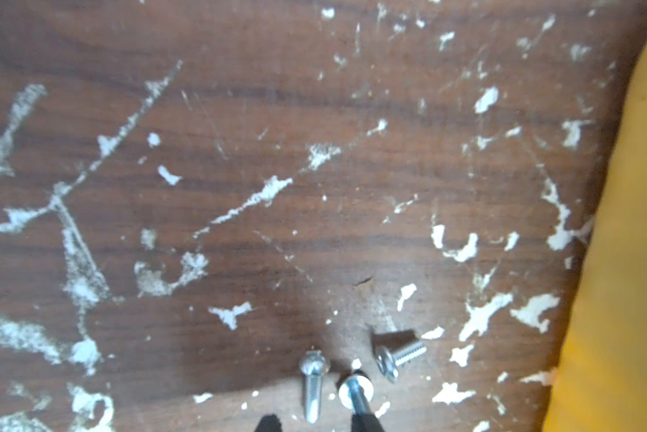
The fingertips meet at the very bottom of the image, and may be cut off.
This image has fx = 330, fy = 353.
**Question:** How would the gripper need to translate, in its own coordinates, for its tips to touch the small silver-grey metal screw at (x=313, y=364)? Give it in centimetres.
**Answer:** 0.1 cm to the right, then 0.8 cm up, then 1.7 cm forward.

